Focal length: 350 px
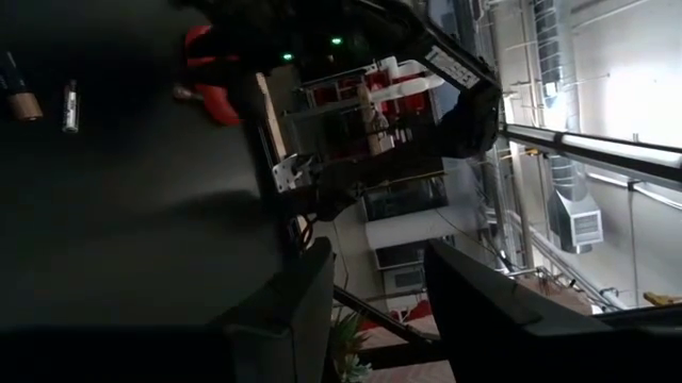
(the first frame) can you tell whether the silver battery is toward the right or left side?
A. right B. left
B
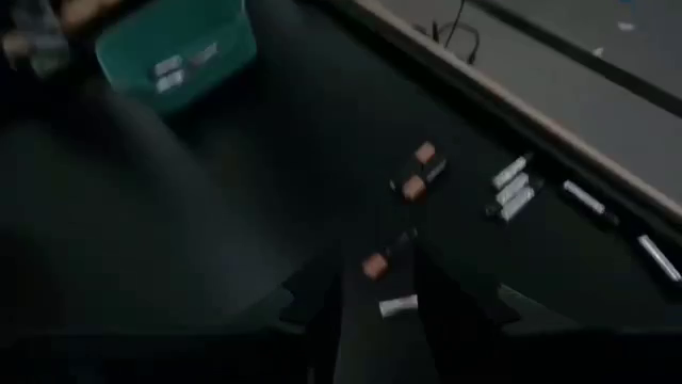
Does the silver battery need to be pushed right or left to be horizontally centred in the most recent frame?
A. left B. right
A
